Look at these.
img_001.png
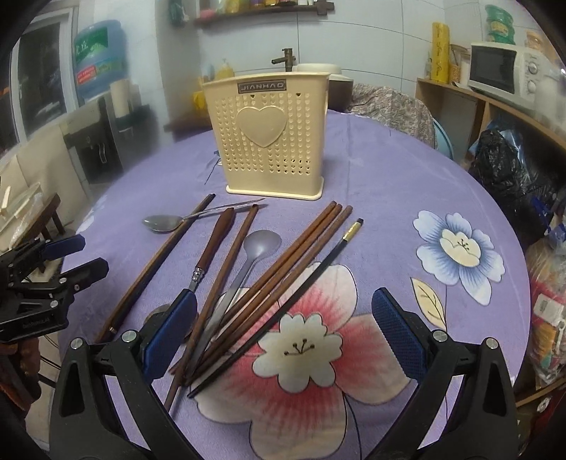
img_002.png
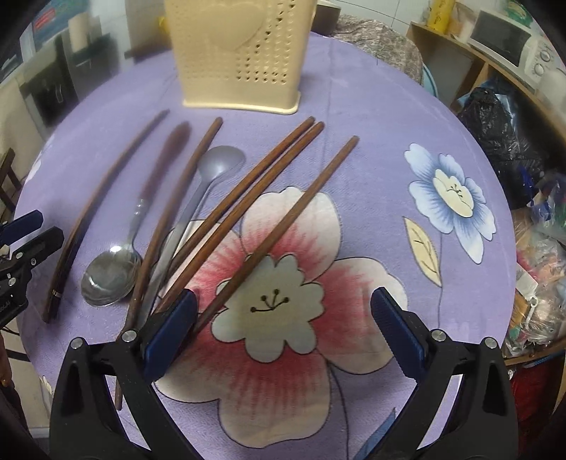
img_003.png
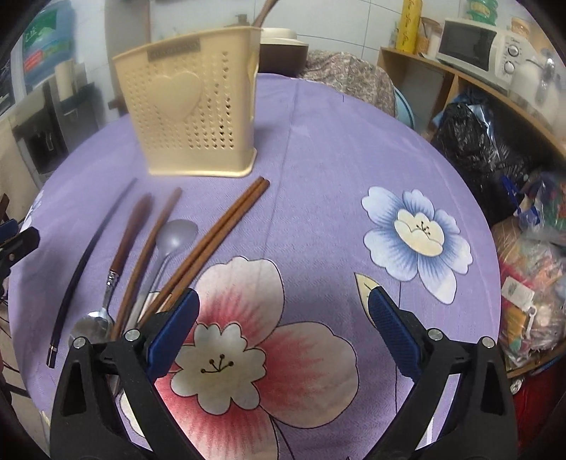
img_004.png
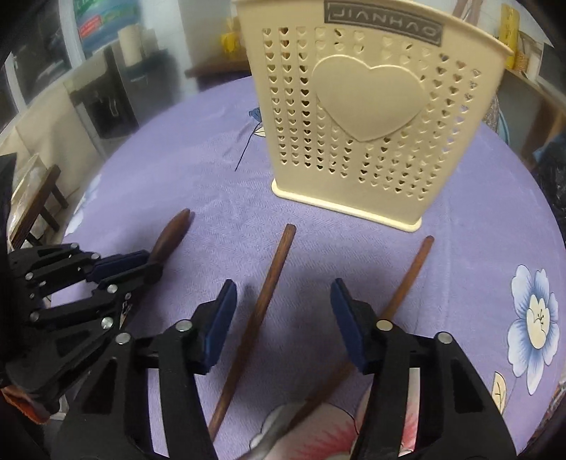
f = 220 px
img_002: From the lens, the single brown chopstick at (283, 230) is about 139 millimetres away.
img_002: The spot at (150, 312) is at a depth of 101 millimetres.
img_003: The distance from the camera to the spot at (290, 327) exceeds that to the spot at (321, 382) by 24 millimetres.
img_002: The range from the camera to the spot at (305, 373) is 99 millimetres.
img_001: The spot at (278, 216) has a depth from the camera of 252 millimetres.
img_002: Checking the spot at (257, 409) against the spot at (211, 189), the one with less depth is the spot at (257, 409).
